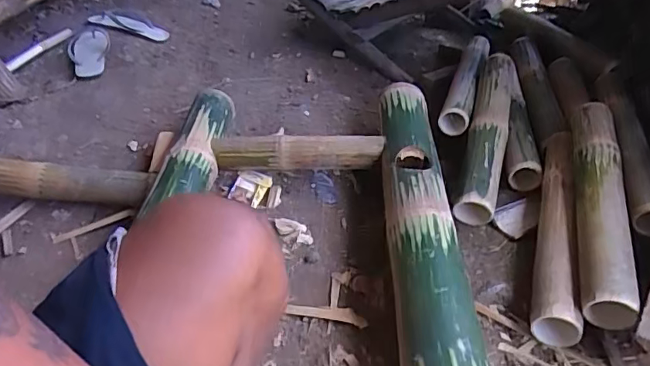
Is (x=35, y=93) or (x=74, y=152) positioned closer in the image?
(x=74, y=152)

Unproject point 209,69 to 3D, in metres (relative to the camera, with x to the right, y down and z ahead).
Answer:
(-0.351, -0.347, 1.531)

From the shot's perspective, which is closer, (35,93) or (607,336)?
(607,336)

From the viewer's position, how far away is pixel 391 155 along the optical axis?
3.283 ft

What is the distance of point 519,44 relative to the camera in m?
1.522

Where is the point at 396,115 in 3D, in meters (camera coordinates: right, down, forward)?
(0.150, -0.142, 1.059)

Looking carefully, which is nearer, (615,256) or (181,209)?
(181,209)

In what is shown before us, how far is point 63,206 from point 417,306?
2.372 feet

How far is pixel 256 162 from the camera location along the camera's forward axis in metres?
1.026

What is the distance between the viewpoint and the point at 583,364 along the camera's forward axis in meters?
0.735

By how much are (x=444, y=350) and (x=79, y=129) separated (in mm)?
986

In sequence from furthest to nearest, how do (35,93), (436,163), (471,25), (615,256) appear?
(471,25) → (35,93) → (436,163) → (615,256)

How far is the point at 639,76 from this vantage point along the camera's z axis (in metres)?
1.227

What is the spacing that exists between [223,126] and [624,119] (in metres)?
0.856

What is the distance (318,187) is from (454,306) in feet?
1.450

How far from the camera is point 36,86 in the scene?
1349 millimetres

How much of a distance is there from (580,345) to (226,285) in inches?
25.19

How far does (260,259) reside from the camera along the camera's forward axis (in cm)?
33.3

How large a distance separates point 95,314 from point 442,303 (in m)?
0.473

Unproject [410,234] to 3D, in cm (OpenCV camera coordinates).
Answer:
(12.9, 7.6, 76.2)

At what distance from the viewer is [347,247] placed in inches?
36.38

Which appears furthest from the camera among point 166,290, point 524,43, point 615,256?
point 524,43

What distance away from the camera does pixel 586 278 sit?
2.415ft
